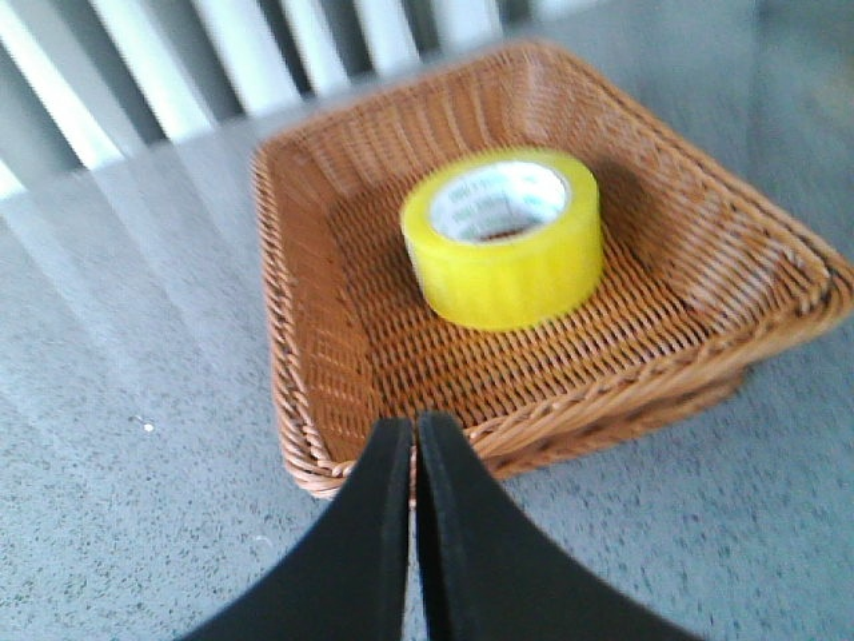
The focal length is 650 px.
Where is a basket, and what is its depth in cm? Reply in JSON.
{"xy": [742, 286], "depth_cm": 31.1}
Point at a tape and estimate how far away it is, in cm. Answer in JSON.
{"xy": [509, 206], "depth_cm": 41.6}
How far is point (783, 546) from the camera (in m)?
0.253
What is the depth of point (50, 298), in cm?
52.5
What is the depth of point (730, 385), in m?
0.302
